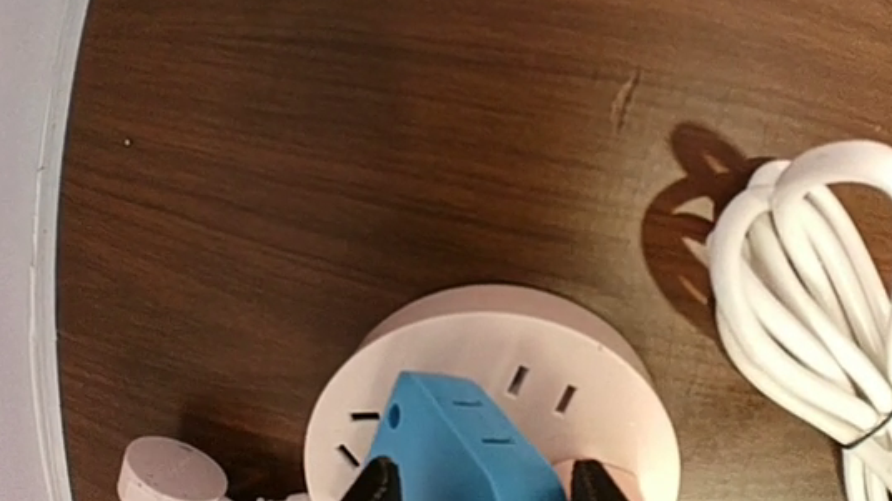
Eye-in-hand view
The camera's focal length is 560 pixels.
distance, fingertips to the pale blue power strip: 0.9 cm
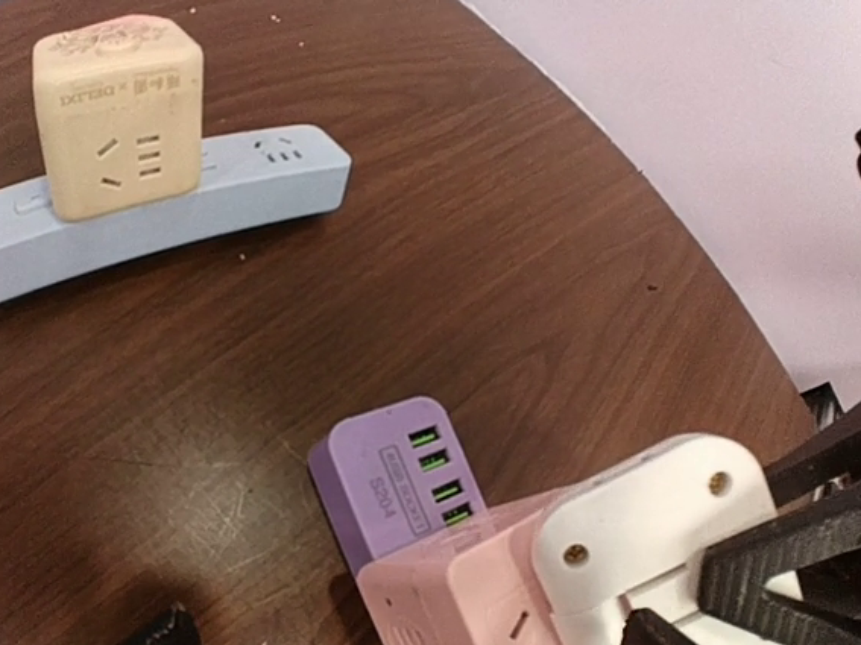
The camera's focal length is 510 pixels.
distance, fingertips to the plug seen at (116, 82): 17.1 cm
